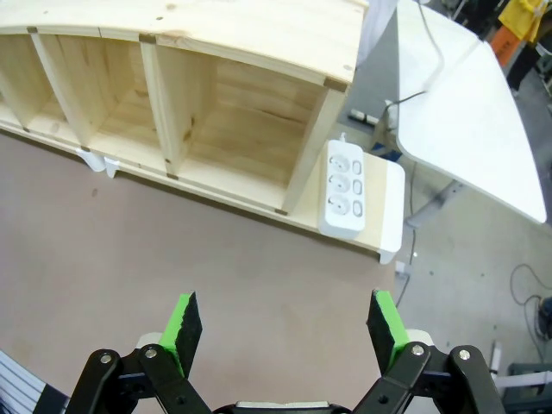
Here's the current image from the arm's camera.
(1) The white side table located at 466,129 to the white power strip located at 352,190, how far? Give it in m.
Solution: 0.603 m
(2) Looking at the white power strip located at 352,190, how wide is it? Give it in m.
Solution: 0.071 m
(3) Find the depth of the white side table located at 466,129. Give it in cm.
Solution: 83.0 cm
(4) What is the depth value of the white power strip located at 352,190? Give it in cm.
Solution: 51.5 cm
